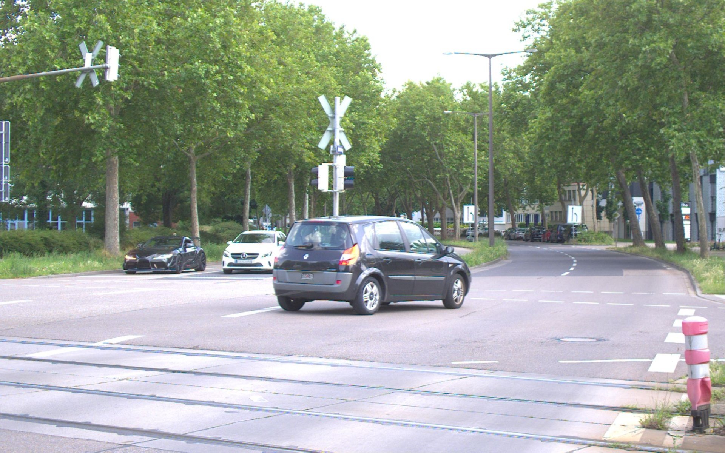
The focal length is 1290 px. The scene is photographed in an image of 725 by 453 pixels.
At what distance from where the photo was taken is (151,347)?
15693mm

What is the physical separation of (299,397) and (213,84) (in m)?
40.7

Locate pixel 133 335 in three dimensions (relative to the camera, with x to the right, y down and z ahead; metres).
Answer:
(-2.98, 1.49, 17.02)

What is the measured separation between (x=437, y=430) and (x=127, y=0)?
125 ft

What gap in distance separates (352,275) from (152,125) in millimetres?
33221

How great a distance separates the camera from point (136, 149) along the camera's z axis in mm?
50590

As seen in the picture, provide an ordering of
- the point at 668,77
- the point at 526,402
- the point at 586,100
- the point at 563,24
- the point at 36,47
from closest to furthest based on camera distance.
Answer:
the point at 526,402 < the point at 36,47 < the point at 668,77 < the point at 586,100 < the point at 563,24

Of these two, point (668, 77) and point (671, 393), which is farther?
point (668, 77)

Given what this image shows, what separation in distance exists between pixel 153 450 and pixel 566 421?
3.32 meters

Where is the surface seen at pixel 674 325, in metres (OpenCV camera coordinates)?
(4.70, 1.54, 19.37)

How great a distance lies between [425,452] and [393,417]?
1.58 metres

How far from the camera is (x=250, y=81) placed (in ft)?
160

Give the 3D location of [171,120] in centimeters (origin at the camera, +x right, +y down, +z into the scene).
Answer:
(-763, -406, 5233)

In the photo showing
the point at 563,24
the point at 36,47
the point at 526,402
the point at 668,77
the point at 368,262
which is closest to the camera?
the point at 526,402

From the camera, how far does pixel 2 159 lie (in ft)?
137

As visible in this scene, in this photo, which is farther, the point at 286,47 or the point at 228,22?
the point at 286,47

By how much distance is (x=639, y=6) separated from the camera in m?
47.3

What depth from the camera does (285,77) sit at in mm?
62699

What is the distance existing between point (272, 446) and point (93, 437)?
1.27 meters

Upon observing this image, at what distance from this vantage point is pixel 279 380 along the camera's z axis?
12500mm

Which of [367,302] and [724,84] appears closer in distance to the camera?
[367,302]

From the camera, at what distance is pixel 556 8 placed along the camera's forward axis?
7314 cm

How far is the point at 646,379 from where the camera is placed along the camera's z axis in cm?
1272
